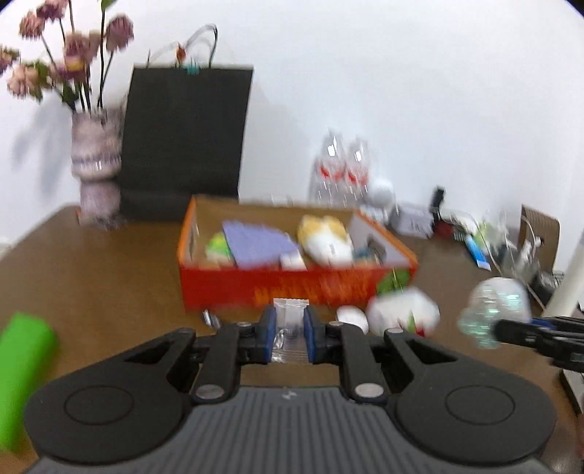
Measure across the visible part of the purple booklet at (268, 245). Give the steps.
True span: about 10.7 cm
Opposite edges: (227, 245), (297, 245)
Apparent span = 297 - 227 = 70 px
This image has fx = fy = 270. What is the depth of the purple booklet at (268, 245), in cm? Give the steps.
Distance = focal length * true span / apparent span = 270 * 10.7 / 70 = 41.3 cm
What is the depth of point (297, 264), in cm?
39.6
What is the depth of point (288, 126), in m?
0.584
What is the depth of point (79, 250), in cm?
36.6
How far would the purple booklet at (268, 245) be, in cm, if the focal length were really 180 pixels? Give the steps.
Distance = focal length * true span / apparent span = 180 * 10.7 / 70 = 27.5 cm
